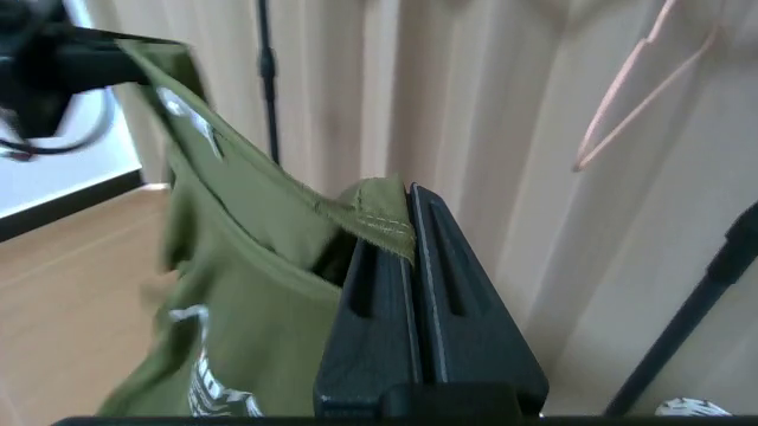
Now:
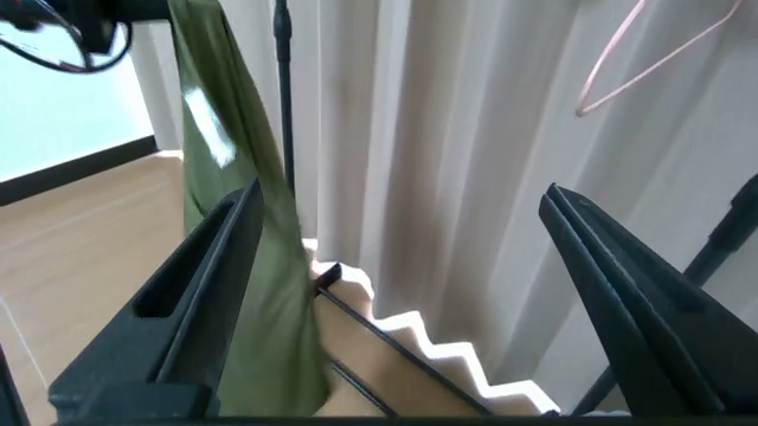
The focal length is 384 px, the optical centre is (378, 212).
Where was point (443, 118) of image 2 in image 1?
[432, 151]
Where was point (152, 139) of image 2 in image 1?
[138, 173]
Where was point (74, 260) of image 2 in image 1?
[59, 304]
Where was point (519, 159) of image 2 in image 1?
[509, 189]
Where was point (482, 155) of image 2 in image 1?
[472, 186]
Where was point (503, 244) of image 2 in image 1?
[498, 273]
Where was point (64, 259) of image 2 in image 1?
[48, 304]
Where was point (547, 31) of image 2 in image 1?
[530, 66]
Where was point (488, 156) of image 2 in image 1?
[478, 187]
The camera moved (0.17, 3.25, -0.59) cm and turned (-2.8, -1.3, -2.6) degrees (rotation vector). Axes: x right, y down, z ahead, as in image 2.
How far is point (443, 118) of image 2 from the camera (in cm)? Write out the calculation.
Same point in image 1: (432, 151)
Lens distortion: small
Without the rotation = (432, 151) rotated by (2.8, 1.3, 2.6) degrees = (445, 134)
Parallax in y = 134 - 118 = 16 px
Pixels from centre = 134 - 212 = -78 px
Depth = (focal length × move down - pixels from centre × move ahead) / parallax = (384 × 3.25 - (-78) × (-0.59)) / 16 = (1248 - 46.02) / 16 = 1201.98 / 16 = 75.1 cm
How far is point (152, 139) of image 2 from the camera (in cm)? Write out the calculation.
Same point in image 1: (138, 173)
Lens distortion: small
Without the rotation = (138, 173) rotated by (2.8, 1.3, 2.6) degrees = (151, 144)
Parallax in y = 144 - 139 = 5 px, too small to triangulate
Estimated depth ≈ 191.2 cm
